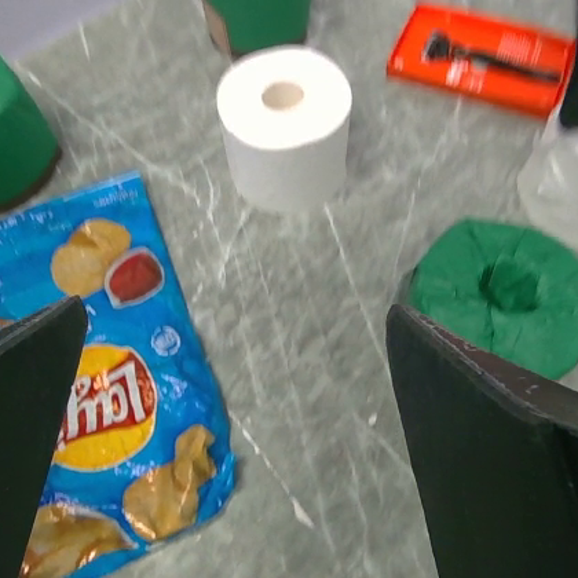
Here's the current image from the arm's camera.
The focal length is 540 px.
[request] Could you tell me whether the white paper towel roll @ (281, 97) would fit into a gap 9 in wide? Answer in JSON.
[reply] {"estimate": true}
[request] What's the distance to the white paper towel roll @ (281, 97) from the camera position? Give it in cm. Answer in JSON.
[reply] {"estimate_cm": 45.8}
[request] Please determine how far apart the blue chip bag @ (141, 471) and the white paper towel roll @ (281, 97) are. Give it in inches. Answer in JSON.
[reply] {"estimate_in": 12.5}
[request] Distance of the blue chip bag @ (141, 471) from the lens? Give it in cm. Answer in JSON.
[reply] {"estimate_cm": 39.1}
